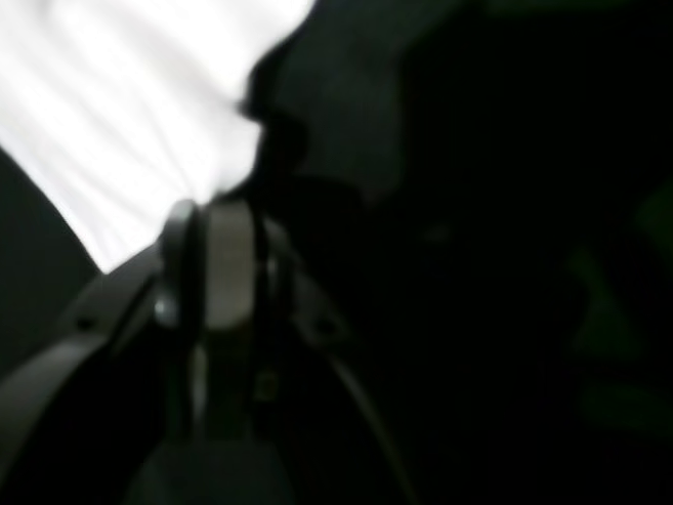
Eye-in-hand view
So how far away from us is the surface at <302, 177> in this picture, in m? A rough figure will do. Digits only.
0.14
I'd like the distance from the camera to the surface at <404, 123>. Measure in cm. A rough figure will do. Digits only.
12
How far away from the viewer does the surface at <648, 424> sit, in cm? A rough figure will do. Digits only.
12
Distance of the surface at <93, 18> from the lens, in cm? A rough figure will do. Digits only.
14
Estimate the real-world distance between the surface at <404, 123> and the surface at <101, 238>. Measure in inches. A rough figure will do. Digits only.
4
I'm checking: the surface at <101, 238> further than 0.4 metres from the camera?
No
